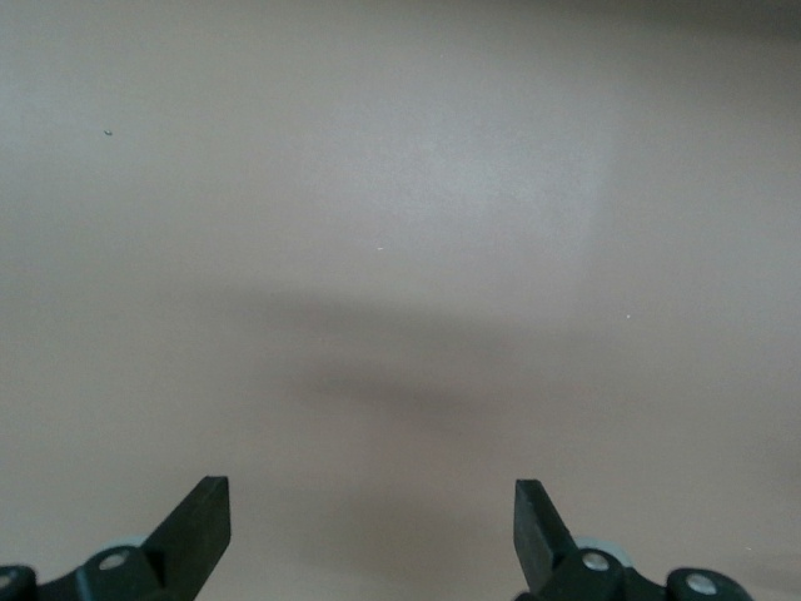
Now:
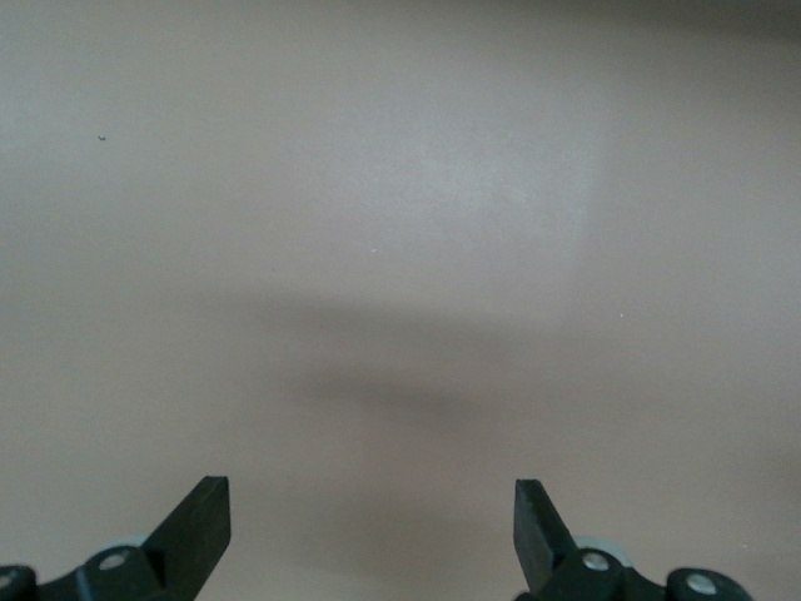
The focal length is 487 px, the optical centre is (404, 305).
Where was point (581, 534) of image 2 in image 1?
[581, 534]
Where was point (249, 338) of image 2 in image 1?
[254, 336]
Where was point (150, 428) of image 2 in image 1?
[154, 425]
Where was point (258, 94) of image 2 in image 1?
[265, 90]
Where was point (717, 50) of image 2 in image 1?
[728, 51]
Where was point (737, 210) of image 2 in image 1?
[746, 212]
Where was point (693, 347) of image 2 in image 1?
[700, 349]
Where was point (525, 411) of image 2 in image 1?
[530, 411]
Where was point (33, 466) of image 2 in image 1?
[35, 462]
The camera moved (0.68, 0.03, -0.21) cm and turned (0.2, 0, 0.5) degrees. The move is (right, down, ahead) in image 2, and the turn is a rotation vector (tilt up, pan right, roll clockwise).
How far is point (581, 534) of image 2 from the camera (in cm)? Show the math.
Same point in image 1: (581, 534)
Lens distortion: small
Without the rotation = (581, 534) rotated by (-0.2, 0, -0.5) degrees = (583, 535)
Shift in x = 583 - 581 = 2 px, too small to triangulate
Depth ≈ 55.6 cm
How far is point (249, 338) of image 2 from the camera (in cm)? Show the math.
Same point in image 1: (254, 336)
Lens distortion: small
Without the rotation = (254, 336) rotated by (-0.2, 0, -0.5) degrees = (254, 339)
Shift in x = 254 - 249 = 5 px, too small to triangulate
Depth ≈ 53.5 cm
